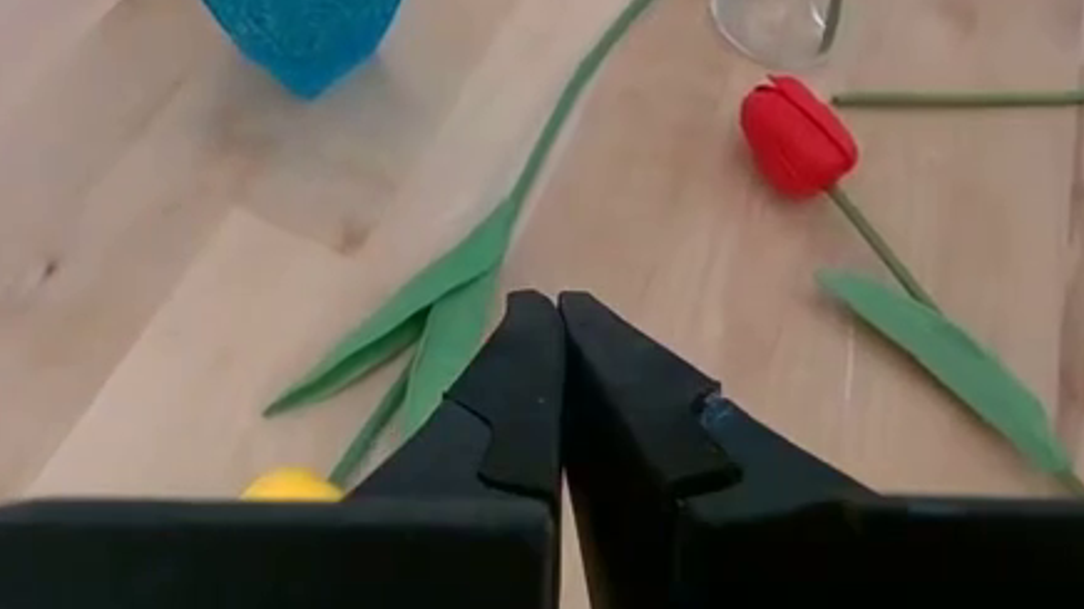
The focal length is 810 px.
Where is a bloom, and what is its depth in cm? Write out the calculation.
Location: (804, 147)
Opposite edges: (756, 87), (829, 185)
Apparent size = √((829 − 756)² + (185 − 87)²) = 122 px
Physical size ≈ 4.4 cm
Depth = focal length × physical size ÷ apparent size = 810 × 4.4 ÷ 122 = 29.2 cm
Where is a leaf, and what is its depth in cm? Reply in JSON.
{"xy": [963, 366], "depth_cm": 26.7}
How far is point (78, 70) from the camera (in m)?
0.31
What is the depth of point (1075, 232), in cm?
30.6
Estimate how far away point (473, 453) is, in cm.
6.4
